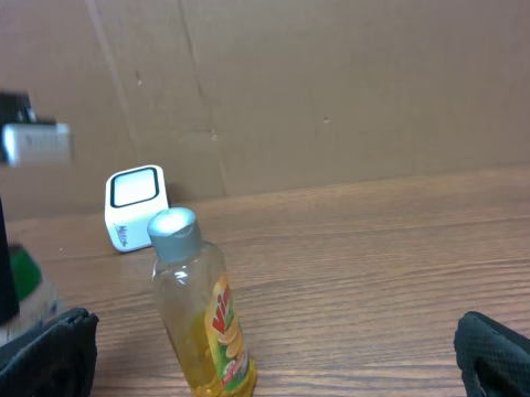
Robot, is the yellow bottle at [191, 280] under 7 centimetres from your finger tips? True or false?

false

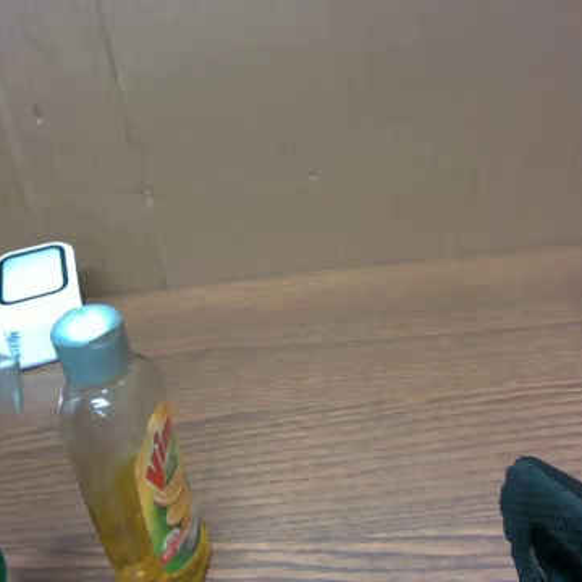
Robot, is the yellow bottle at [115, 409] under 30 centimetres from your finger tips? True or false?

true

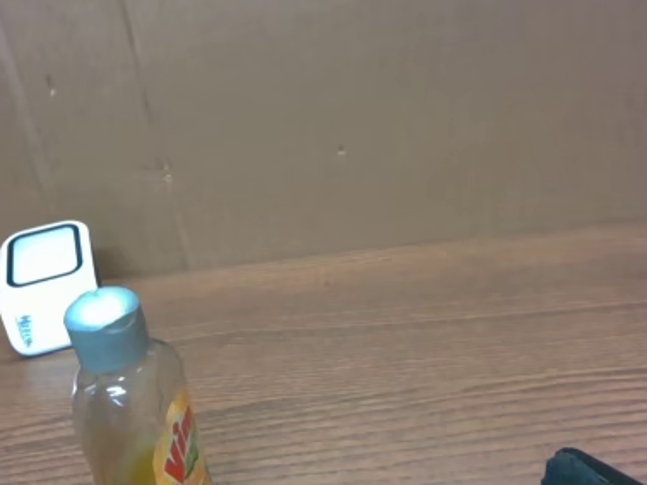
Robot, is the yellow bottle at [132, 403] under 20 centimetres from your finger tips? True or false?

true

